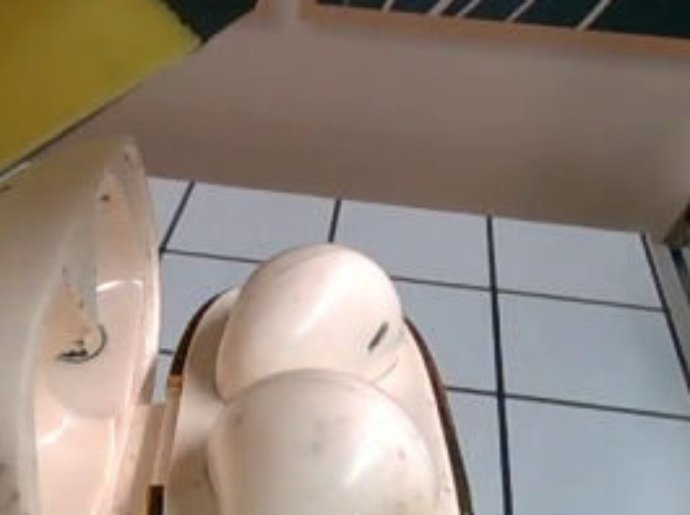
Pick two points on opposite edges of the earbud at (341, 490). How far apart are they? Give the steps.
Actual size ≈ 1.4 cm
Edges: (220, 504), (435, 480)
Size in pixels = √((435 − 220)² + (504 − 480)²) = 216 px
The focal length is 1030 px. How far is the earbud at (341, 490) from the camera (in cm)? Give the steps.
Depth = focal length × actual size / size in pixels = 1030 × 1.4 / 216 = 6.7 cm
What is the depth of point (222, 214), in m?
0.669
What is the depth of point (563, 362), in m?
0.551
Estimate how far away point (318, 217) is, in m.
0.672
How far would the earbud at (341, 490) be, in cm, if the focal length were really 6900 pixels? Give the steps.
Depth = focal length × actual size / size in pixels = 6900 × 1.4 / 216 = 44.7 cm
